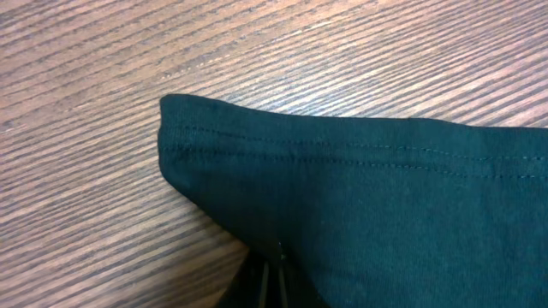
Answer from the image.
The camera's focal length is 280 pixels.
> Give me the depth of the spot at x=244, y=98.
It's about 121 mm away.
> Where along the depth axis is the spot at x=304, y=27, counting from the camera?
Around 132 mm.
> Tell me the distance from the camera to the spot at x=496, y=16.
133 mm from the camera.
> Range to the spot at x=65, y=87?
Around 123 mm.
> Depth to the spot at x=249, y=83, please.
Depth: 123 mm.
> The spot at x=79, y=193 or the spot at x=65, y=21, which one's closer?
The spot at x=79, y=193 is closer.
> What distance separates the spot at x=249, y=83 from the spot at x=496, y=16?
Close to 124 mm.
